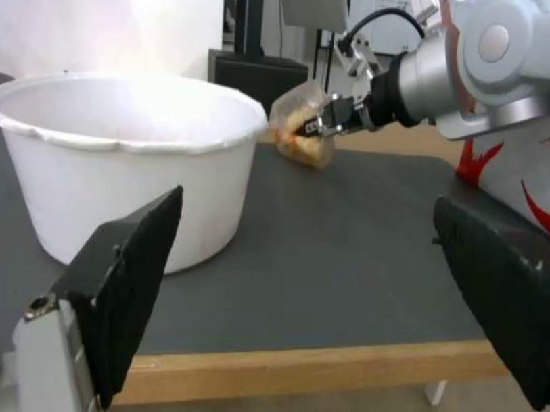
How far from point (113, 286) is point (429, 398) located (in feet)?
4.653

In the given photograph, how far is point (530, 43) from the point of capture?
0.263 meters

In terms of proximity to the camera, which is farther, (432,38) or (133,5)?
(133,5)

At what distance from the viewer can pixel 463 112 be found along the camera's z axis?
335 millimetres

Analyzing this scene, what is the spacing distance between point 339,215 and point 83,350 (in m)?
0.351

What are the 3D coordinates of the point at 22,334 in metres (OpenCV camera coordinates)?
(-0.051, 0.020, 0.067)

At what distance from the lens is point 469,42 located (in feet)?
0.978

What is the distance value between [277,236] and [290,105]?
0.200m

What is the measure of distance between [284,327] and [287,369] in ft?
0.086

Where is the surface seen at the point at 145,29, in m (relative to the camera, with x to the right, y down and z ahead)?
(-0.297, -0.306, 0.753)

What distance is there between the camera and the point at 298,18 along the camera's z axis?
6.601 feet

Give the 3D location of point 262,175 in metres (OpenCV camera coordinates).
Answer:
(-0.017, -0.033, 0.472)

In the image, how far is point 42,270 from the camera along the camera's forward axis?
26.2 centimetres

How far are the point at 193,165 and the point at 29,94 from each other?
198mm

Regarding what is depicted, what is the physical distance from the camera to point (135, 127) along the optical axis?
1.332ft

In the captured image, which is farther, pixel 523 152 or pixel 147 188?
pixel 523 152

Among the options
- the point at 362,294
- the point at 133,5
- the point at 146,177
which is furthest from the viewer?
the point at 133,5

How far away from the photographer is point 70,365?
0.209 ft

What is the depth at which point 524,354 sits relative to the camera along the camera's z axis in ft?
0.272

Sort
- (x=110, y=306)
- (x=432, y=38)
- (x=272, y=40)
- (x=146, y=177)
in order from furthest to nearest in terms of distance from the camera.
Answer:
(x=272, y=40) > (x=432, y=38) > (x=146, y=177) > (x=110, y=306)

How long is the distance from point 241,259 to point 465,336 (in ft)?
0.663

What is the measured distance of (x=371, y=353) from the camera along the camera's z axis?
0.807ft
